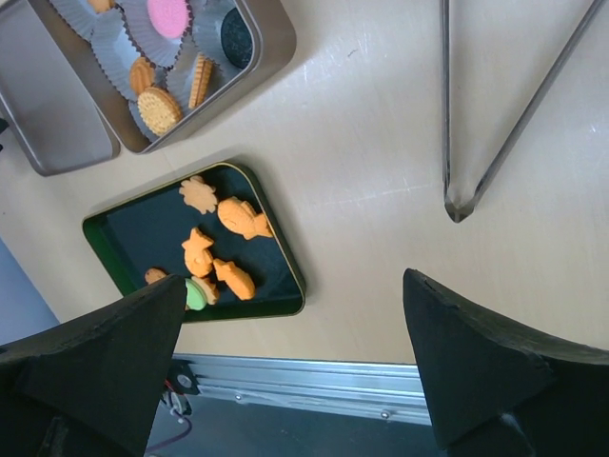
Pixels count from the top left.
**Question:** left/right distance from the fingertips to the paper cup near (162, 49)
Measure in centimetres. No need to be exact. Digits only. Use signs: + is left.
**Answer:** +12

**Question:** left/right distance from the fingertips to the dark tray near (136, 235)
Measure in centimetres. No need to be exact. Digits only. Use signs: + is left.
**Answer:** +22

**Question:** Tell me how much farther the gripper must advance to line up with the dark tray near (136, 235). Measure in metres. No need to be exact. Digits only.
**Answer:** 0.24

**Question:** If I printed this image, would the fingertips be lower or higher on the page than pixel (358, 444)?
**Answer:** higher

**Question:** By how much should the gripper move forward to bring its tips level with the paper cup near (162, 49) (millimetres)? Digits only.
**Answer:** 249

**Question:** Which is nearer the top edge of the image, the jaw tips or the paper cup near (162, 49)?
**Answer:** the paper cup near (162, 49)

